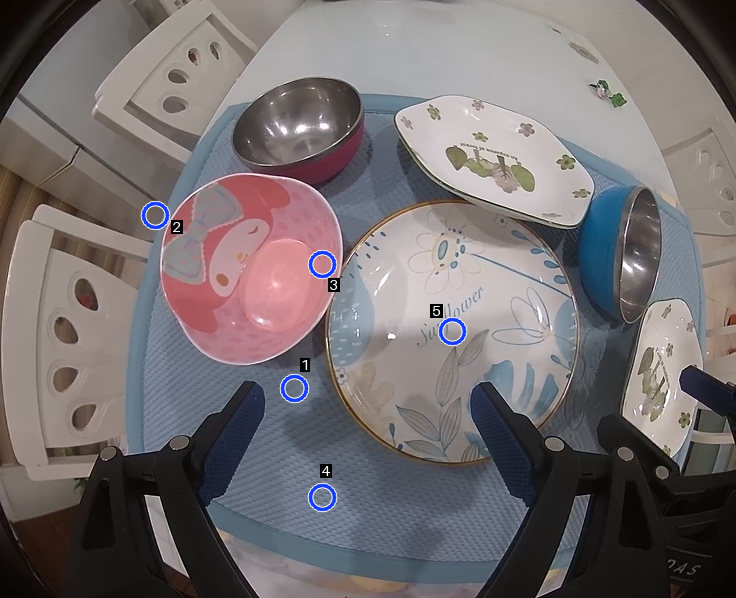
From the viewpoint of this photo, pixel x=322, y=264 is 22.3cm away.
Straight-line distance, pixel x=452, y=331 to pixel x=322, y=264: 11.5cm.
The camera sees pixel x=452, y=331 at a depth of 21.0cm.
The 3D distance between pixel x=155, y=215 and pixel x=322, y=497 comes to 45.2cm.
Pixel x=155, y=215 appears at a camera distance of 34.0cm.
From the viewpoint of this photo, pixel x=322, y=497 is 19.8cm away.
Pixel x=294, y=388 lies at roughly 21.7cm from the camera.
